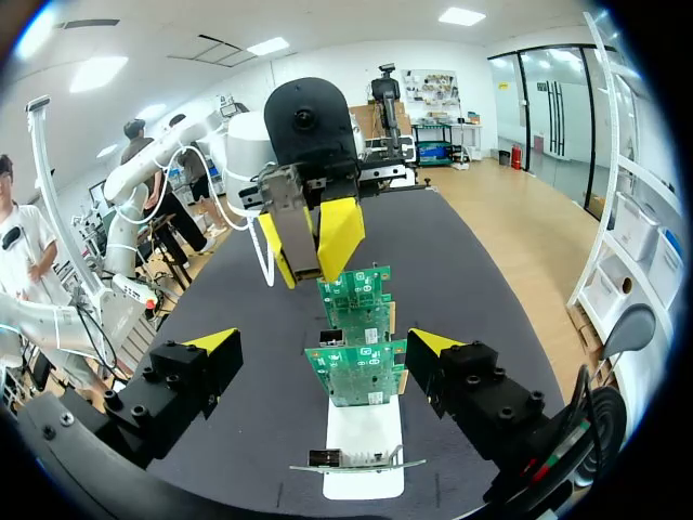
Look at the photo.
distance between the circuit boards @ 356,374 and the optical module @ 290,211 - 12.7 centimetres
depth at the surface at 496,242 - 149.2 centimetres
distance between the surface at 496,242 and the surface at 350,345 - 180.4 centimetres
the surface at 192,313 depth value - 40.5 centimetres
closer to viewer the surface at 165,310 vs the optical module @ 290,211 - the optical module @ 290,211
